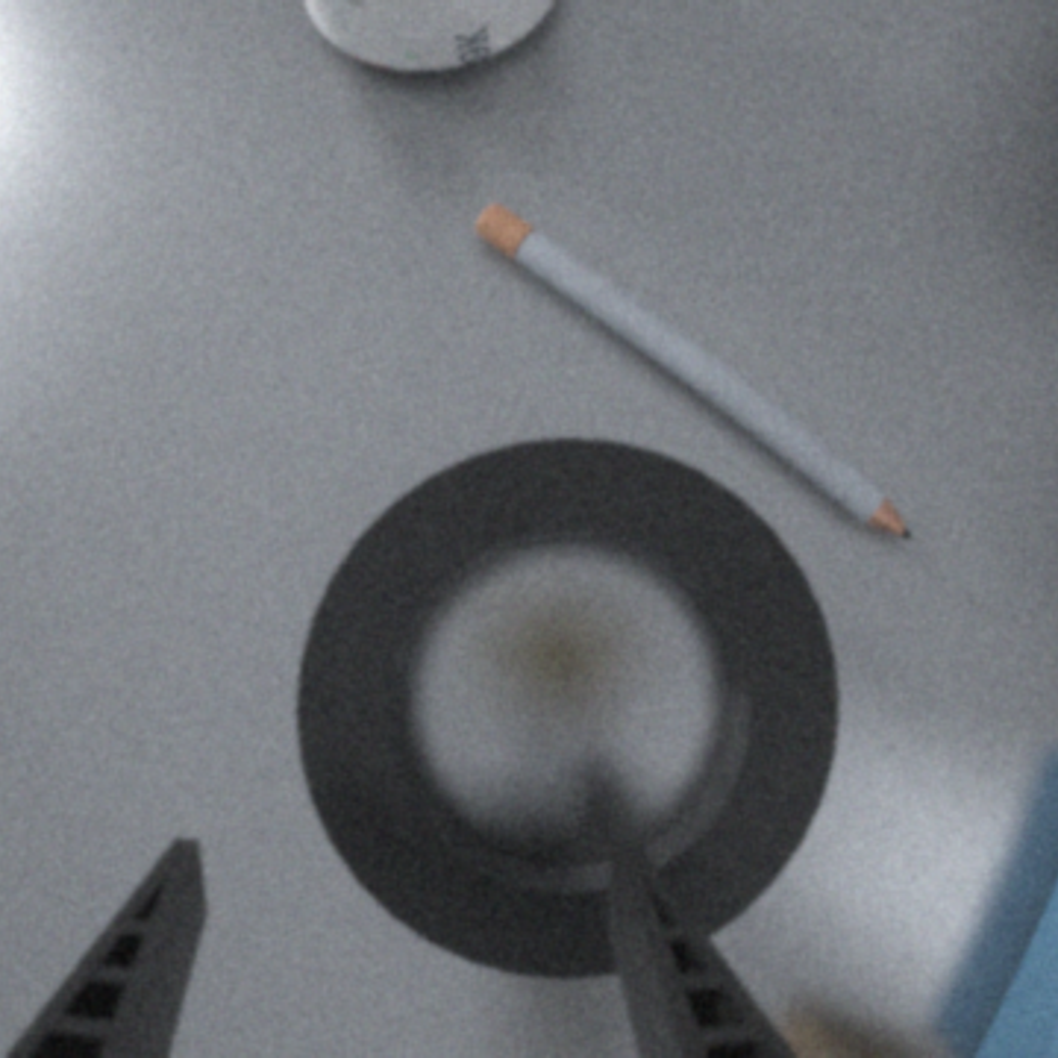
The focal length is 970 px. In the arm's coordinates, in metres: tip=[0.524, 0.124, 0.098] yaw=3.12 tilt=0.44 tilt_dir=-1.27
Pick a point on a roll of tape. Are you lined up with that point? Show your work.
Roll of tape: pixel (371, 695)
Where the gripper would land: (453, 813)
Offset right in the image ≈ -0.015 m
Offset up in the image ≈ 0.029 m
Image right, in the arm's axes = (cos(yaw), sin(yaw)) = (cos(3.12), sin(3.12)) = (-1.000, 0.022)
Image up, in the arm's axes = (-sin(yaw), cos(yaw)) = (-0.022, -1.000)
Move = offset right × image right + offset up × image up = -0.015 × (-1.000, 0.022) + 0.029 × (-0.022, -1.000) = (0.014, -0.029) m
Target = tip + move = (0.524, 0.124) + (0.014, -0.029) = (0.538, 0.095) m
Length of the move = √(0.014² + (-0.029)²) = 0.032 m
Lined up (within 0.02 m)? 0.032 ≥ 0.02, so no
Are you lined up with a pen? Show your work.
Pen: pixel (692, 365)
Where the gripper would land: (453, 813)
Offset right in the image ≈ 0.056 m
Offset up in the image ≈ 0.103 m
Image right, in the arm's axes = (cos(yaw), sin(yaw)) = (cos(3.12), sin(3.12)) = (-1.000, 0.022)
Image up, in the arm's axes = (-sin(yaw), cos(yaw)) = (-0.022, -1.000)
Move = offset right × image right + offset up × image up = 0.056 × (-1.000, 0.022) + 0.103 × (-0.022, -1.000) = (-0.058, -0.102) m
Target = tip + move = (0.524, 0.124) + (-0.058, -0.102) = (0.466, 0.022) m
Length of the move = √((-0.058)² + (-0.102)²) = 0.117 m
Lined up (within 0.02 m)? 0.117 ≥ 0.02, so no
